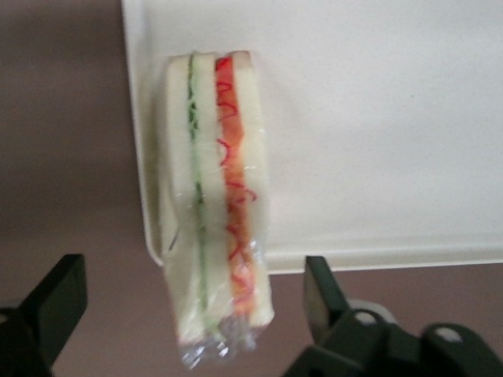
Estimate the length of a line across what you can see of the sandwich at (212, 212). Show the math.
Physical size ≈ 15.9 cm
Edges: (205, 54), (220, 357)
Apparent size = √((220 - 205)² + (357 - 54)²) = 303 px
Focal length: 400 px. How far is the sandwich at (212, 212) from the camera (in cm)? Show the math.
Distance = focal length × physical size / apparent size = 400 × 15.9 / 303 = 21.0 cm
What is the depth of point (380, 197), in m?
0.285
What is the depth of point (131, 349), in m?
0.330
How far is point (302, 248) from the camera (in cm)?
29.7
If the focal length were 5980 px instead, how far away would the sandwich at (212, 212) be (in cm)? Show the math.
Distance = focal length × physical size / apparent size = 5980 × 15.9 / 303 = 313.8 cm
